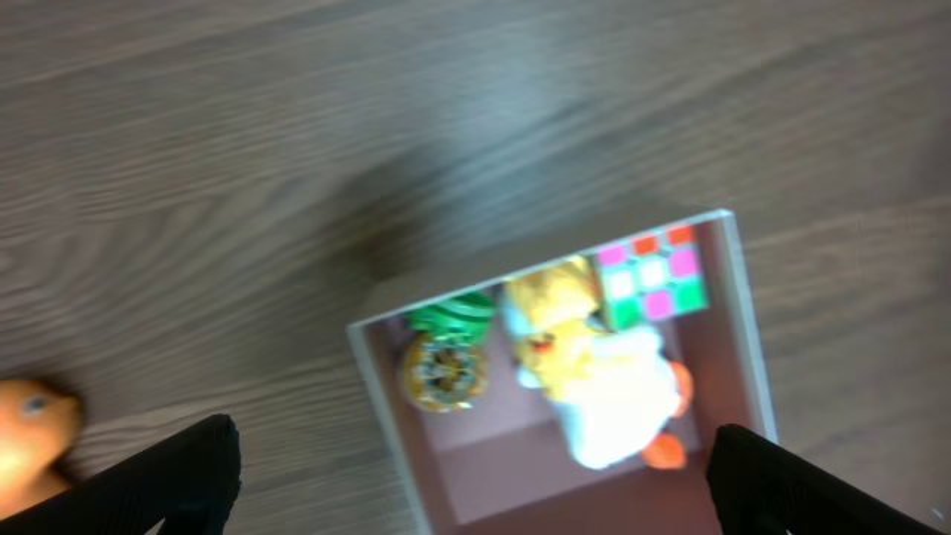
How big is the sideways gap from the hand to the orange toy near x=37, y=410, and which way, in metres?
Around 0.253 metres left.

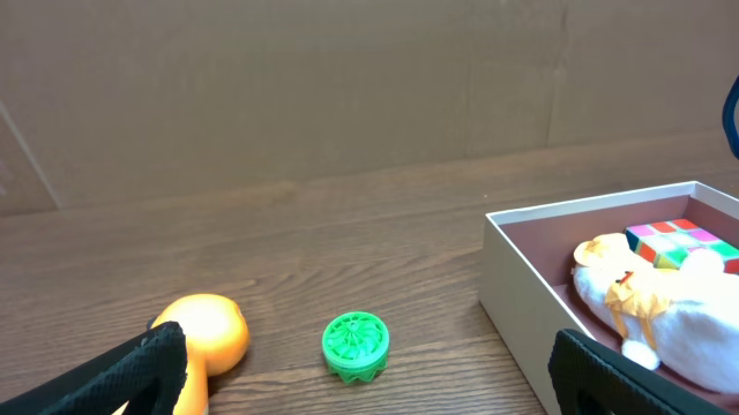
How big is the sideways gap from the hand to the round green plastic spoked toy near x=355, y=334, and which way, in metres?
Around 0.011 metres left.

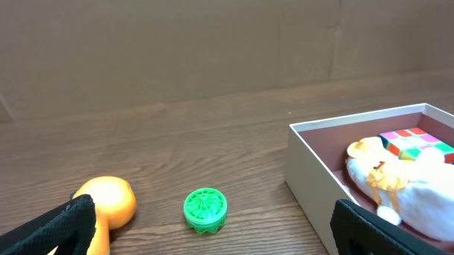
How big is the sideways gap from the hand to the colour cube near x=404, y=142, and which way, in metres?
Around 0.239 metres right.

